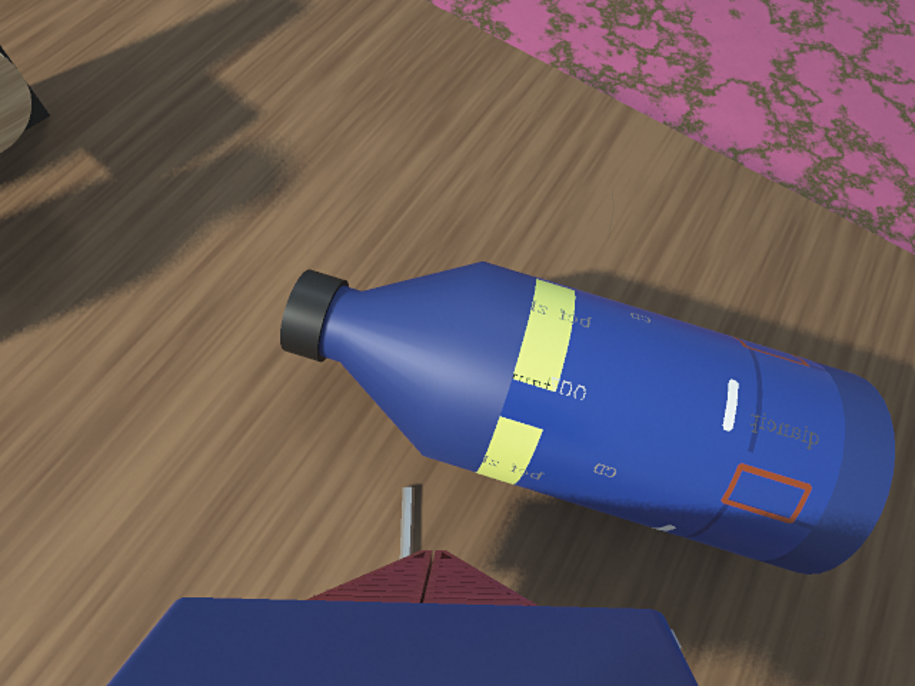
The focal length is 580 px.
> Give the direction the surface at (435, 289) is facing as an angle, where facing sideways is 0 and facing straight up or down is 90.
53°.
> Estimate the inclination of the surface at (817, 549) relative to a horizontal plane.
63°.
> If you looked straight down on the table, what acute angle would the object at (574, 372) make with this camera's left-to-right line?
16°.
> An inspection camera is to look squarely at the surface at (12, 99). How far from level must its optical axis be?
0°.
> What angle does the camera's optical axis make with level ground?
66°.
